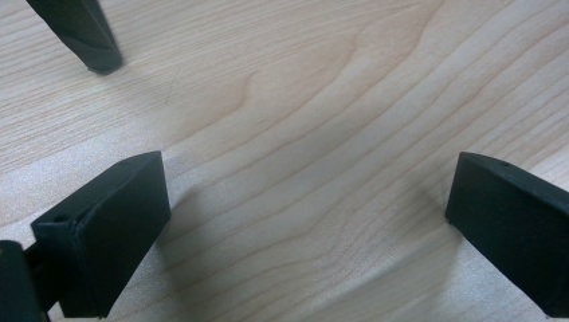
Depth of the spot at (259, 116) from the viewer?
14.8 cm.
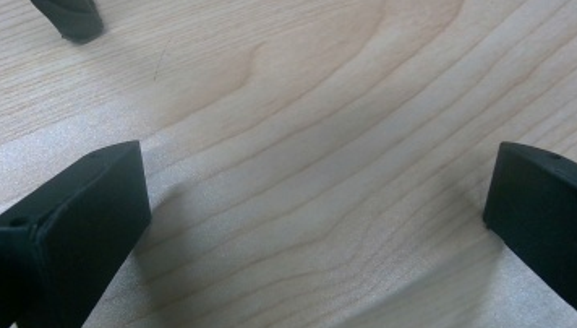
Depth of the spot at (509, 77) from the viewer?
15.2 cm.
